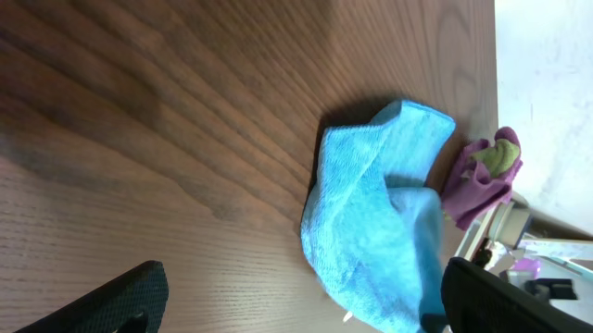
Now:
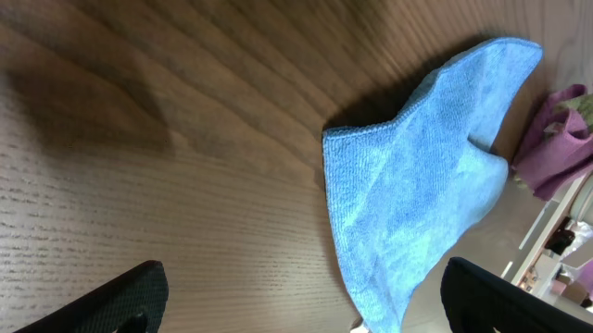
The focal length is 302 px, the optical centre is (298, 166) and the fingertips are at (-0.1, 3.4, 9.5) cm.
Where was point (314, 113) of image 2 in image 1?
[296, 182]
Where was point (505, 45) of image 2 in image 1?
[429, 113]
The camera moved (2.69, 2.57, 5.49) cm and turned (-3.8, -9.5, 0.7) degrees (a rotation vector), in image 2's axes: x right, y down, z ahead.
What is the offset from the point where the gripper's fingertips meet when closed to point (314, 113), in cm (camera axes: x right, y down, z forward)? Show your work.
Same point in image 1: (296, 182)
Lens distortion: small
Corrected for the turn = (296, 182) rotated by (3.8, 9.5, -0.7) degrees = (347, 162)
Shift in y = 162 − 113 = 49 px
Pixels from centre = 162 − 166 = -4 px
Depth = (focal length × move down − pixels from centre × move ahead) / shift = (302 × 2.57 − (-4) × 5.49) / 49 = (776.14 − (-21.96)) / 49 = 798.1 / 49 = 16.3 cm
Right of the camera = (x − centre x) × depth / focal length = (314 − 298) × 16.3 / 302 = 0.9 cm
Down from the camera = (y − centre y) × depth / focal length = (113 − 166) × 16.3 / 302 = -2.9 cm
Offset = (right, down, depth) − fingertips = (0.9, -2.9, 16.3) − (-0.1, 3.4, 9.5) = (1.0, -6.3, 6.8) cm
Between the fingers? no
